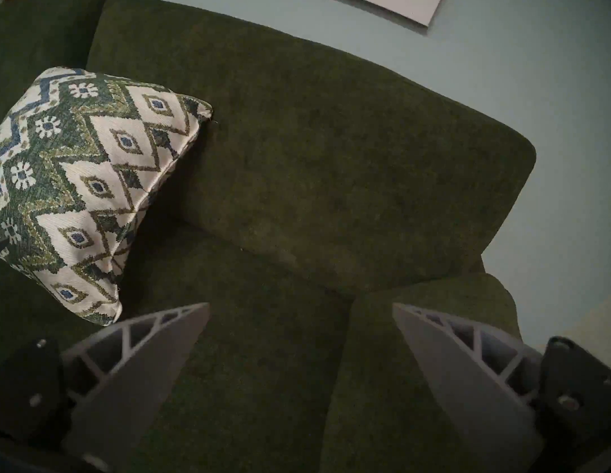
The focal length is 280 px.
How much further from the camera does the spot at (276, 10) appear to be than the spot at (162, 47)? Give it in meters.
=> 0.205 m.
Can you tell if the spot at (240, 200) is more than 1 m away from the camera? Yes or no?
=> No.
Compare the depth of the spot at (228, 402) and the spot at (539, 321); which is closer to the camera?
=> The spot at (228, 402).
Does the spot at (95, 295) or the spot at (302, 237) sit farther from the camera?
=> The spot at (302, 237).
